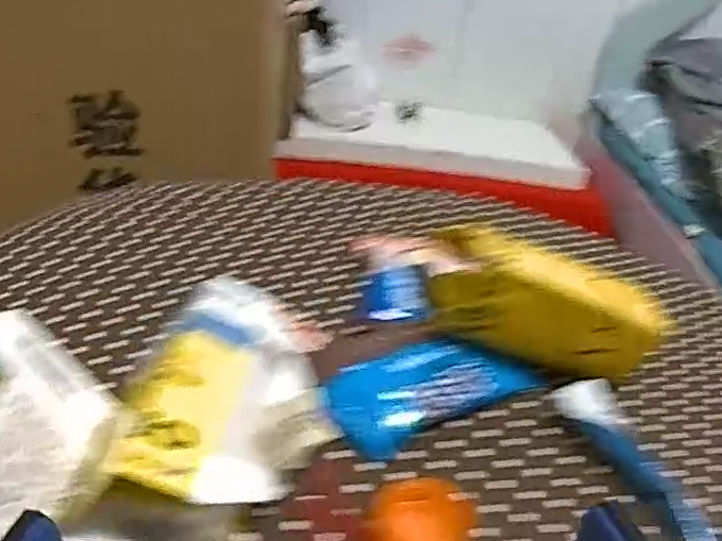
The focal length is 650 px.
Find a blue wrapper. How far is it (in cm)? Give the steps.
Position in the image: (424, 393)
Edge pixels: (410, 344), (447, 420)
Size in the image = √((447 - 410)² + (420 - 344)²) = 85 px
True size ≈ 3.4 cm
Distance from the camera = focal length × true size / size in the image = 650 × 3.4 / 85 = 26.0 cm
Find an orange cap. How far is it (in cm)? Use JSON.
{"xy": [419, 526], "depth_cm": 20.2}
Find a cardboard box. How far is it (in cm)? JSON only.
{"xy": [121, 69], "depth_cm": 80.5}
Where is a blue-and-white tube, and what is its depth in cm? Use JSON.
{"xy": [653, 473], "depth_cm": 22.2}
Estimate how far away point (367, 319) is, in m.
0.278
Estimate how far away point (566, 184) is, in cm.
133.7
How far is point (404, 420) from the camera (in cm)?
23.5
